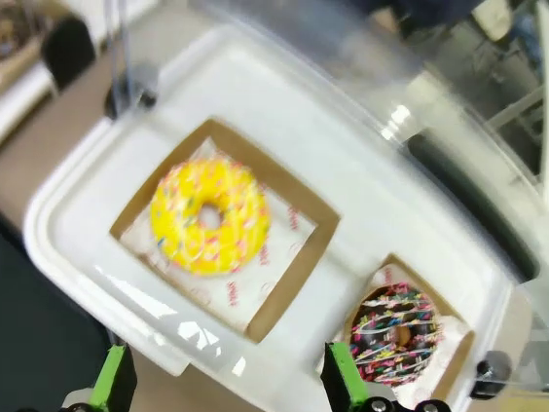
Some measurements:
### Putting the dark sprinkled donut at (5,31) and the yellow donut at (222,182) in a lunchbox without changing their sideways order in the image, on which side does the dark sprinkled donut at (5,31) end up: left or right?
left

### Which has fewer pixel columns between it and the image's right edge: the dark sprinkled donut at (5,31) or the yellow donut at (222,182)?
the yellow donut

